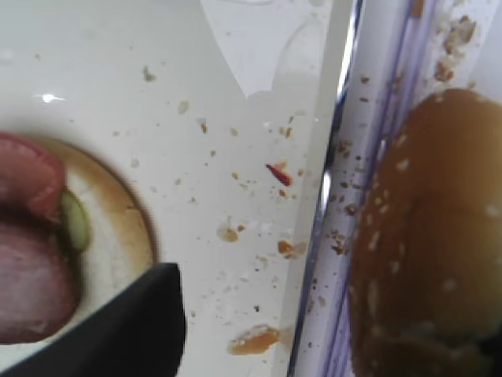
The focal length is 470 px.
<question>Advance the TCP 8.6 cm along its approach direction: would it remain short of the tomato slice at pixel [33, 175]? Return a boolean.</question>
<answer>False</answer>
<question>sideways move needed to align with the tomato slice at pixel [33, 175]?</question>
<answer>About 3.7 in left, I think.</answer>
